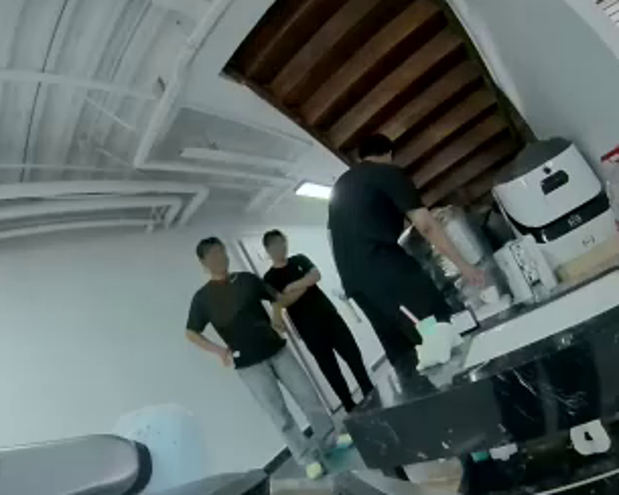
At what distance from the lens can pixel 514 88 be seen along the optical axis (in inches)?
77.82

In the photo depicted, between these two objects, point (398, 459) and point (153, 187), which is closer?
point (398, 459)

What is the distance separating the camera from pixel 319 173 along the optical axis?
358.1 centimetres

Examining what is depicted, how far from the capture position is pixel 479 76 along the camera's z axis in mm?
1959

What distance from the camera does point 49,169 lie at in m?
1.73

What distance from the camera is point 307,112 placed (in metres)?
2.17

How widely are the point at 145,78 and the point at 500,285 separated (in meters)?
2.34

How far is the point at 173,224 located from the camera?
2.59 m

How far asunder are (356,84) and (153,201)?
163.5 cm

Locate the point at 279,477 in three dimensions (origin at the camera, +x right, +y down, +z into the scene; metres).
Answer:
(-0.233, 1.759, 1.930)

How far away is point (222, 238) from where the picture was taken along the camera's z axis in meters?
2.89

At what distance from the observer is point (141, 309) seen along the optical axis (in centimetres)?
207.3

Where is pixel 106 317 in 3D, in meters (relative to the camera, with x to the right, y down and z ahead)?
(-1.423, 0.435, 1.869)

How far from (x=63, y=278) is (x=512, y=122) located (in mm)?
3506

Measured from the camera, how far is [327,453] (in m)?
1.76

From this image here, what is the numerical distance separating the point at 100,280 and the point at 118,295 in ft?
0.55

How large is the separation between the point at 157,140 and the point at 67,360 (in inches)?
60.03

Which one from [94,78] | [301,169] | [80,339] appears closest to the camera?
[94,78]

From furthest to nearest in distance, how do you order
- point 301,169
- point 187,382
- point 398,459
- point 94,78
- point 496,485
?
point 301,169
point 187,382
point 94,78
point 496,485
point 398,459

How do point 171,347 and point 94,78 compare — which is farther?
point 171,347

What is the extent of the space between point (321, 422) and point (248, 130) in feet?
7.65

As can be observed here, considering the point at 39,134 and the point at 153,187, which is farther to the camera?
the point at 153,187

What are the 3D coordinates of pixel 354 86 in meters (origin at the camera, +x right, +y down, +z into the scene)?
(0.295, -1.086, 2.019)
